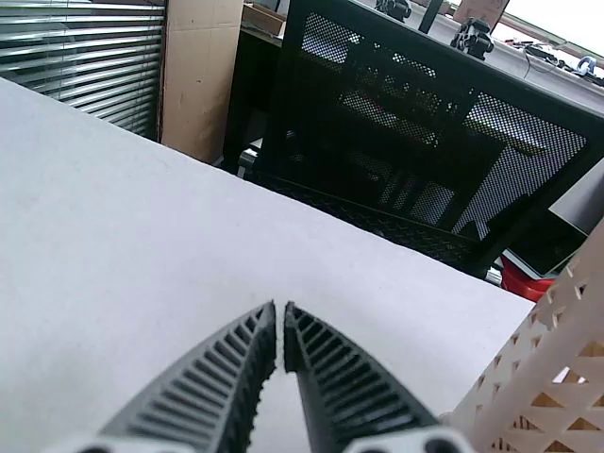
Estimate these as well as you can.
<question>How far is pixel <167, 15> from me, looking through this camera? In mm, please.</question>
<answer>About 842 mm</answer>
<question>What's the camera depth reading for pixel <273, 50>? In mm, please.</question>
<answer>About 1268 mm</answer>
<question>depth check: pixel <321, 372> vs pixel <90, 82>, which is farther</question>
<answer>Pixel <90, 82></answer>
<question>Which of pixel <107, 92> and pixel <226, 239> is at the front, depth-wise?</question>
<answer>Pixel <226, 239></answer>
